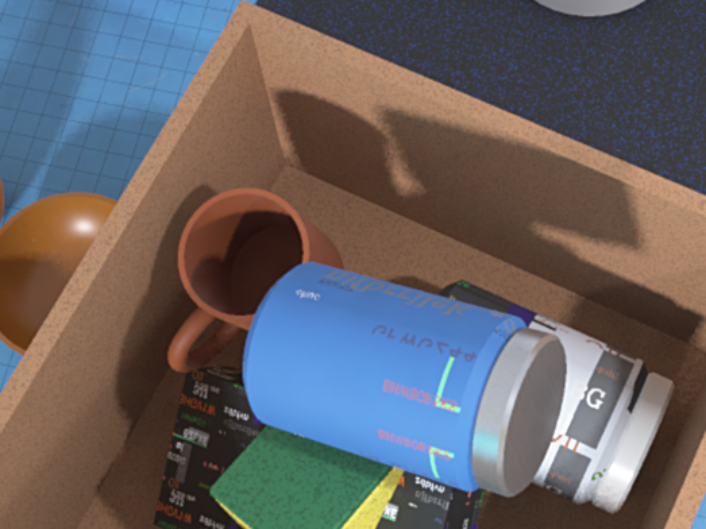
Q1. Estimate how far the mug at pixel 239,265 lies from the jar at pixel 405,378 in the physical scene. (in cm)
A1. 20.8

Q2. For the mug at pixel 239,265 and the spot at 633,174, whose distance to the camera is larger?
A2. mug at pixel 239,265

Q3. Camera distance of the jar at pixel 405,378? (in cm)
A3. 56.3

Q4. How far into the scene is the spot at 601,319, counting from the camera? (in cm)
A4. 78.1

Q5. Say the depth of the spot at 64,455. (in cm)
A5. 69.0

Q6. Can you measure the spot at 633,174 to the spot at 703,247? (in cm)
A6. 5.5

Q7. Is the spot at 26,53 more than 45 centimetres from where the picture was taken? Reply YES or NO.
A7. YES

